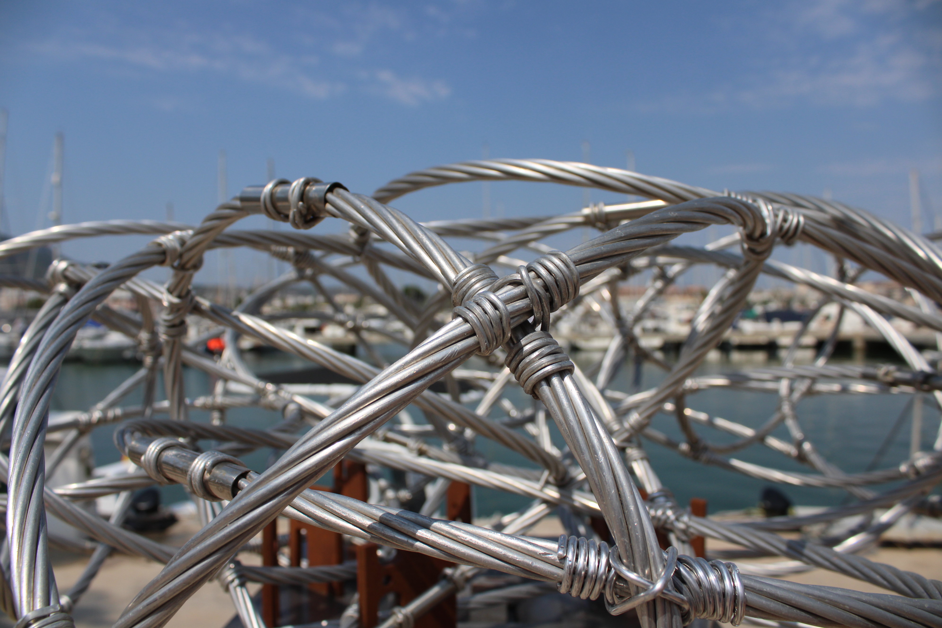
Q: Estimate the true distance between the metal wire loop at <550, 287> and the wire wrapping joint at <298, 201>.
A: 24.4cm.
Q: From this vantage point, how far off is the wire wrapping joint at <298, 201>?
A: 58.4cm.
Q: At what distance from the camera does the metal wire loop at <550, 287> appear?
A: 47.8cm.
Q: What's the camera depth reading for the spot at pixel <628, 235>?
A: 49.6cm.
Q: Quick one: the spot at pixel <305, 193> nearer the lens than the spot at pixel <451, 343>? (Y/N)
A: N.
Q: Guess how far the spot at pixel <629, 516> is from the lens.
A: 42.4cm.
